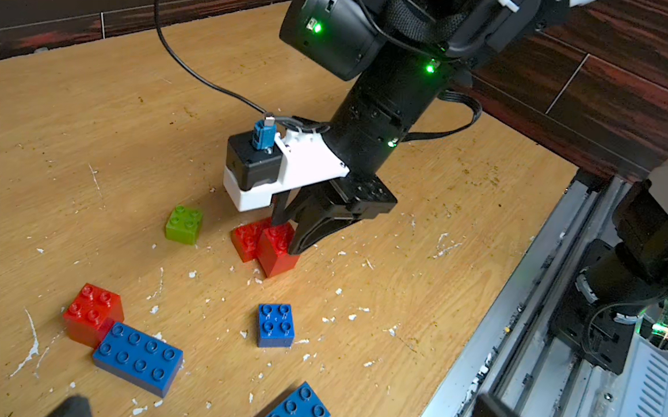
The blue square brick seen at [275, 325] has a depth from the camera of 349 millimeters.
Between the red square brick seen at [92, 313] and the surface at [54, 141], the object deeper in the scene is the surface at [54, 141].
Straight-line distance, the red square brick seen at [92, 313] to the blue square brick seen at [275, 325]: 153 millimeters.
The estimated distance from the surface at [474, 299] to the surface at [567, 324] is 96 millimeters.
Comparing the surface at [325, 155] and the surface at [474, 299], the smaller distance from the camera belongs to the surface at [325, 155].
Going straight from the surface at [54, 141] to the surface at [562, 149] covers 839 millimeters.
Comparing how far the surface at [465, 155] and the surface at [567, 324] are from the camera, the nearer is the surface at [567, 324].
